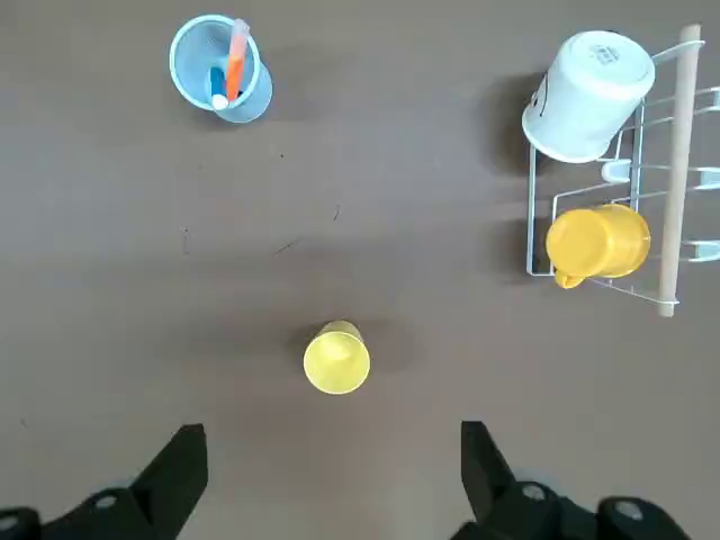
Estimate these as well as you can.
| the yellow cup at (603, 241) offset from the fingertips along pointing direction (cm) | 24.6 |
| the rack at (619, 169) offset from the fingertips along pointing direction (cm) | 25.2 |
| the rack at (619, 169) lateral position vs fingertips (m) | right: 0.241 |
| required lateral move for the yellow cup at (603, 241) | right |
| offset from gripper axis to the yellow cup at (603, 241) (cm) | right: 22.7, up: 5.4 |
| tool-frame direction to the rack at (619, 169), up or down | up |
